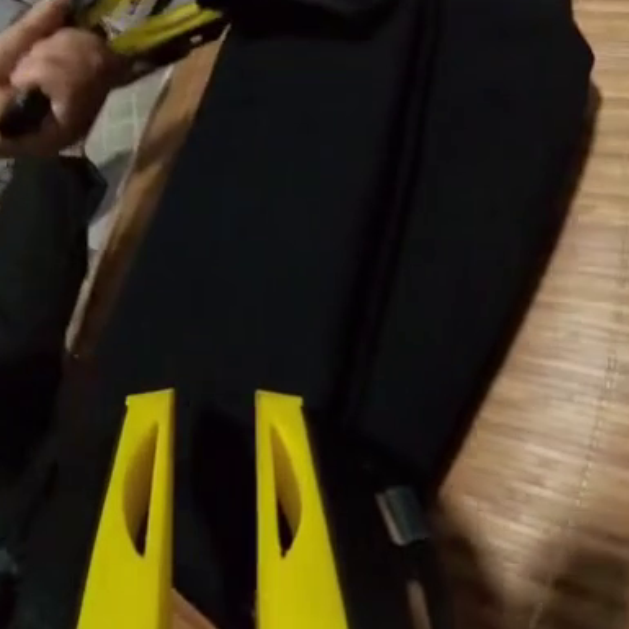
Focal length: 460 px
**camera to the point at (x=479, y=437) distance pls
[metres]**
0.195

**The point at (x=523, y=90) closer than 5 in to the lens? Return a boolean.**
false

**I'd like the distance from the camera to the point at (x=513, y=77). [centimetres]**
21.0

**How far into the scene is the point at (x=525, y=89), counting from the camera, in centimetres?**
20.5

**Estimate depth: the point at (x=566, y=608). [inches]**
5.9

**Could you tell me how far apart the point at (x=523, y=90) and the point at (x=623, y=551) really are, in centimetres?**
20.4

